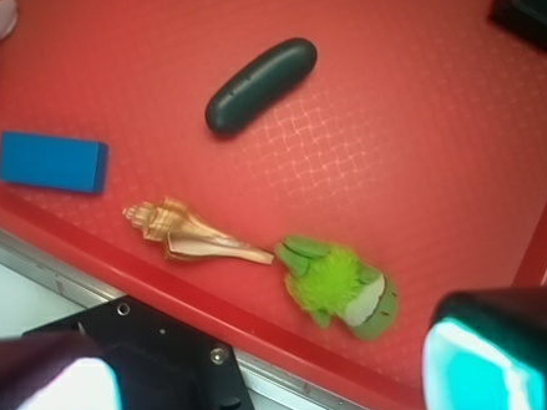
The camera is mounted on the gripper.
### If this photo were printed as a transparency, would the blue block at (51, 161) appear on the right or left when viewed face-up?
Left.

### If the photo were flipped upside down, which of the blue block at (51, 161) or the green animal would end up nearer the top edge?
The green animal.

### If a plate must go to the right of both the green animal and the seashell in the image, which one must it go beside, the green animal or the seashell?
The green animal.

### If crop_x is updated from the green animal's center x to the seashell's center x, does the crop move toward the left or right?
Left.

